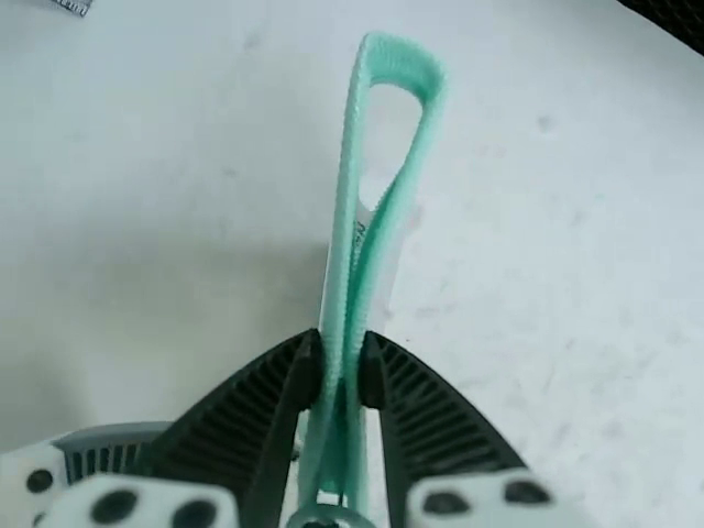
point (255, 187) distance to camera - 341 millimeters
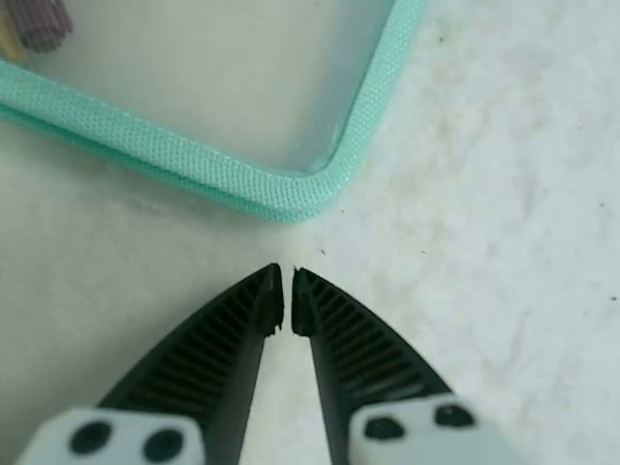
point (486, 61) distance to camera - 183 millimeters
